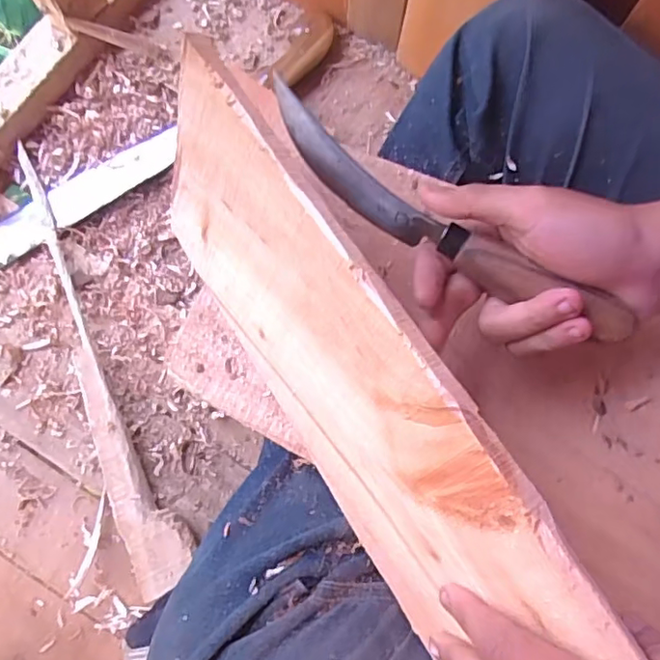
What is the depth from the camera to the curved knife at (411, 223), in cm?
28.6
